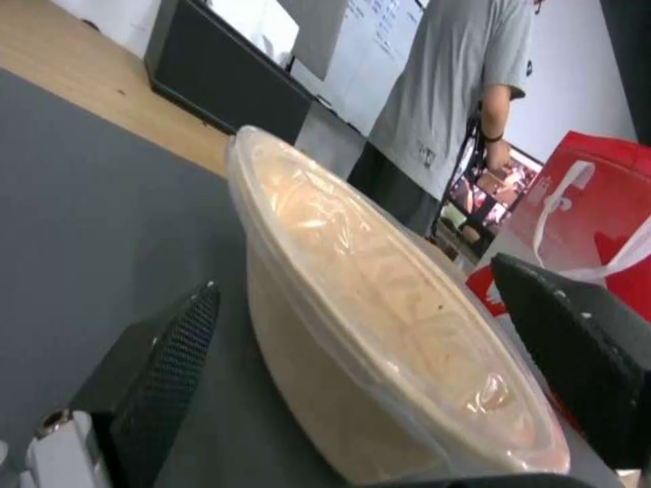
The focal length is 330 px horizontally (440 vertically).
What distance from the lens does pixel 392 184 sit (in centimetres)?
118.0

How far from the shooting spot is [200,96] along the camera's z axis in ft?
1.322

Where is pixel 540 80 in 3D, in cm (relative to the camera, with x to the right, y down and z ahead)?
(245.7, -144.3, 372.7)

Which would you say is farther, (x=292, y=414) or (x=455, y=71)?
(x=455, y=71)

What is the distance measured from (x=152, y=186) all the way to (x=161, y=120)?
12.9 cm

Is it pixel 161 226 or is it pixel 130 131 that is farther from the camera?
pixel 130 131

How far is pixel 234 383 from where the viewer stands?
0.145 meters

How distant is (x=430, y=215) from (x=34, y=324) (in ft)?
4.016

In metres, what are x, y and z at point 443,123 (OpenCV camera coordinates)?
(0.406, -0.324, 1.123)

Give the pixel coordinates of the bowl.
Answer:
(380, 326)

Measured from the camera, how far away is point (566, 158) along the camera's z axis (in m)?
0.509

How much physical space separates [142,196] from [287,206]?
9.1cm

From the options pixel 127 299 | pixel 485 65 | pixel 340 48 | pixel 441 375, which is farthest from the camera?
pixel 340 48

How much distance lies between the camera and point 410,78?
1.177 m

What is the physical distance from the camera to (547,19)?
3.427m

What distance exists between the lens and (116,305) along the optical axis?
0.136 meters

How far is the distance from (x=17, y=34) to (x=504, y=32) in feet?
3.821

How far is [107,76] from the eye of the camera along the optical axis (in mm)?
321
